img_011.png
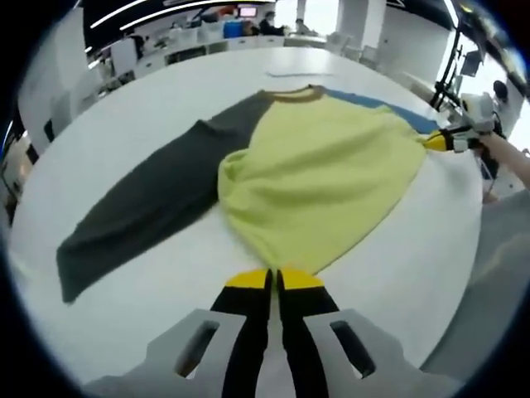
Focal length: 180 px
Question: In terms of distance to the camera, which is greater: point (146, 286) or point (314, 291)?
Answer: point (146, 286)

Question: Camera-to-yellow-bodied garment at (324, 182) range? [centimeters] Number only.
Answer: 16.0

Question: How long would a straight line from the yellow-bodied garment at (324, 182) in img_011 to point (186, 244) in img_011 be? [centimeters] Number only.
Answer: 13.6

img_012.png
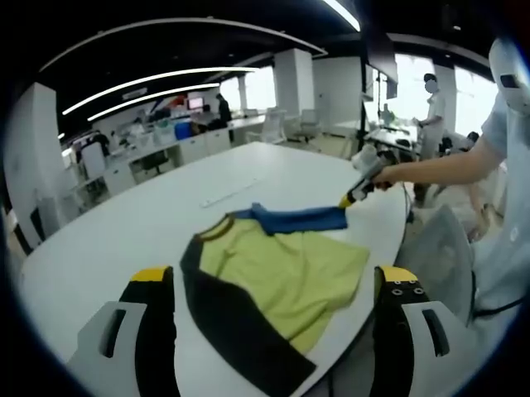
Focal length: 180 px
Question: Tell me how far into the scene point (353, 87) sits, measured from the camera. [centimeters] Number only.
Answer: 376.7

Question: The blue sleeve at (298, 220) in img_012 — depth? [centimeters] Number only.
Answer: 47.3

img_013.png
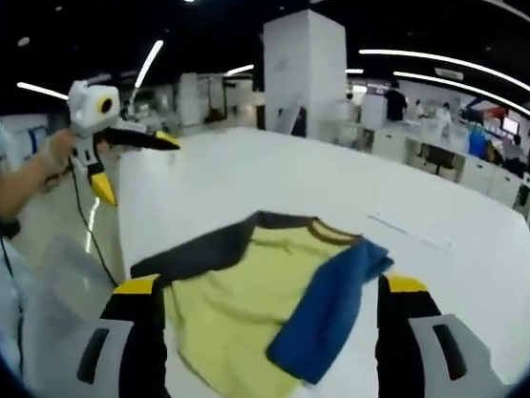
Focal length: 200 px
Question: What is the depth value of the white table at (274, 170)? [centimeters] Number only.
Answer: 81.8

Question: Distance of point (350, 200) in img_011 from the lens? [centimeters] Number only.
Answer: 15.9

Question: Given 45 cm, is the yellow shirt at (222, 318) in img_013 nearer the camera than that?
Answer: Yes.

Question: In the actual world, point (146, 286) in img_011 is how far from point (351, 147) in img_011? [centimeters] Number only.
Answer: 25.8

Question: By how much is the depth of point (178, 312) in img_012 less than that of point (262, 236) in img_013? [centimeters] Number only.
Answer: 18.1

